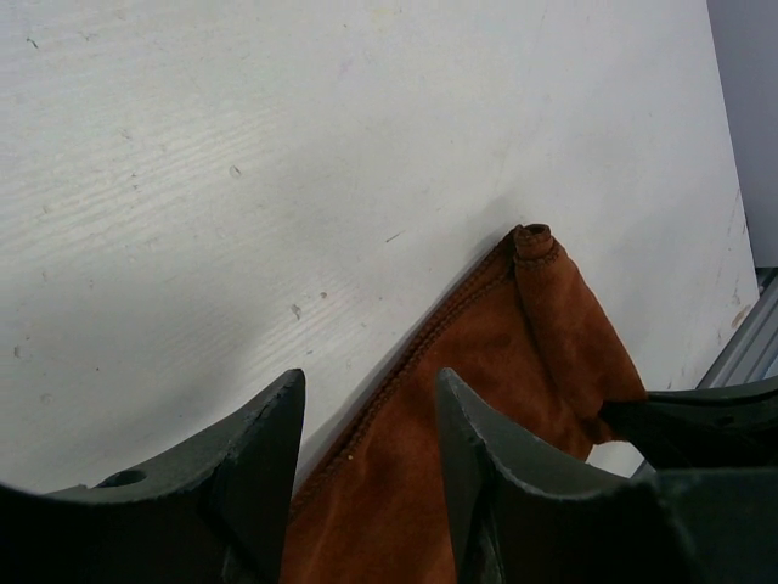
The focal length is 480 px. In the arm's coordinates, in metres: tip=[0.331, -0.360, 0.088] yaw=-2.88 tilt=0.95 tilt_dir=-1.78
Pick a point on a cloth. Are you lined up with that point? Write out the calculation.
Cloth: at (523, 329)
Where the gripper would land, going straight down: (285, 345)
Offset right in the picture ≈ 0.144 m
Offset up in the picture ≈ 0.001 m
Picture right, in the arm's axes = (cos(yaw), sin(yaw)) = (cos(-2.88), sin(-2.88)) = (-0.966, -0.259)
Picture up, in the arm's axes = (-sin(yaw), cos(yaw)) = (0.259, -0.966)
Move = offset right * picture right + offset up * picture up = 0.144 * (-0.966, -0.259) + 0.001 * (0.259, -0.966) = (-0.139, -0.038) m
Target = tip + move = (0.331, -0.360) + (-0.139, -0.038) = (0.192, -0.398) m
Length of the move = sqrt((-0.139)^2 + (-0.038)^2) = 0.144 m
Lined up (within 0.02 m)? 0.144 >= 0.02, so no
